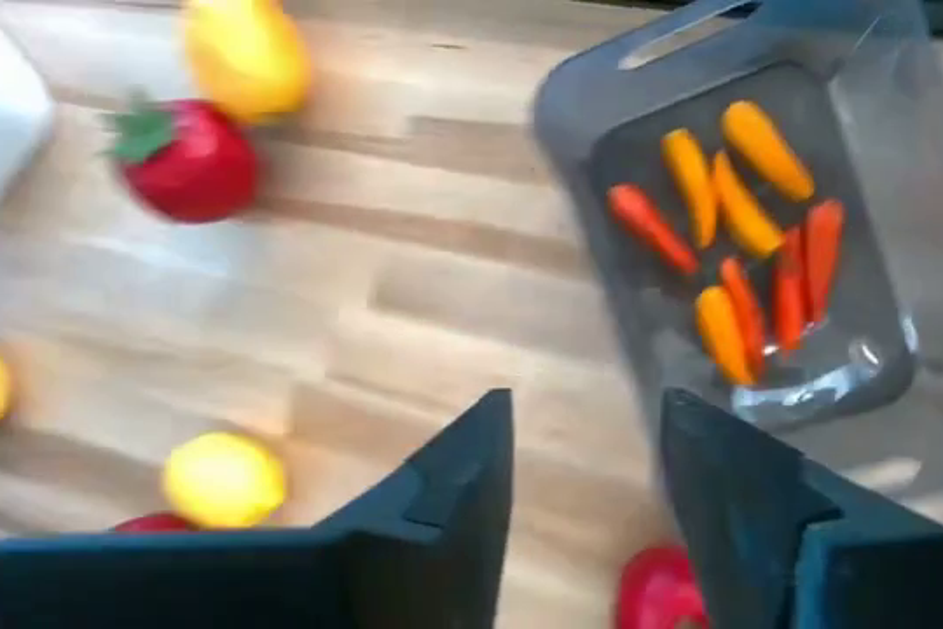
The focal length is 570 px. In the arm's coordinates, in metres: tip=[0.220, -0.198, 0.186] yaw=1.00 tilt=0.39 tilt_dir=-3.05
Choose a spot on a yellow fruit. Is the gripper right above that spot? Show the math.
Yellow fruit: pixel (245, 46)
Where the gripper would land: (656, 332)
Gap right in the picture ≈ -0.199 m
Gap up in the picture ≈ 0.142 m
Picture right, in the arm's axes = (cos(yaw), sin(yaw)) = (cos(1.00), sin(1.00)) = (0.540, 0.841)
Picture up, in the arm's axes = (-sin(yaw), cos(yaw)) = (-0.841, 0.540)
Move = gap right * picture right + gap up * picture up = -0.199 * (0.540, 0.841) + 0.142 * (-0.841, 0.540) = (-0.227, -0.091) m
Target = tip + move = (0.220, -0.198) + (-0.227, -0.091) = (-0.007, -0.289) m
Length of the move = sqrt((-0.227)^2 + (-0.091)^2) = 0.245 m
Lined up (within 0.02 m)? 0.245 >= 0.02, so no
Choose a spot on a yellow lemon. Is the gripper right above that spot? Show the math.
Yellow lemon: pixel (222, 474)
Where the gripper would land: (656, 332)
Gap right in the picture ≈ -0.236 m
Gap up in the picture ≈ -0.082 m
Picture right, in the arm's axes = (cos(yaw), sin(yaw)) = (cos(1.00), sin(1.00)) = (0.540, 0.841)
Picture up, in the arm's axes = (-sin(yaw), cos(yaw)) = (-0.841, 0.540)
Move = gap right * picture right + gap up * picture up = -0.236 * (0.540, 0.841) + (-0.082) * (-0.841, 0.540) = (-0.058, -0.243) m
Target = tip + move = (0.220, -0.198) + (-0.058, -0.243) = (0.162, -0.441) m
Length of the move = sqrt((-0.058)^2 + (-0.243)^2) = 0.250 m
Lined up (within 0.02 m)? 0.250 >= 0.02, so no
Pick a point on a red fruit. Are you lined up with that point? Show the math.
Red fruit: pixel (182, 154)
Where the gripper would land: (656, 332)
Gap right in the picture ≈ -0.232 m
Gap up in the picture ≈ 0.089 m
Picture right, in the arm's axes = (cos(yaw), sin(yaw)) = (cos(1.00), sin(1.00)) = (0.540, 0.841)
Picture up, in the arm's axes = (-sin(yaw), cos(yaw)) = (-0.841, 0.540)
Move = gap right * picture right + gap up * picture up = -0.232 * (0.540, 0.841) + 0.089 * (-0.841, 0.540) = (-0.200, -0.147) m
Target = tip + move = (0.220, -0.198) + (-0.200, -0.147) = (0.020, -0.345) m
Length of the move = sqrt((-0.200)^2 + (-0.147)^2) = 0.248 m
Lined up (within 0.02 m)? 0.248 >= 0.02, so no
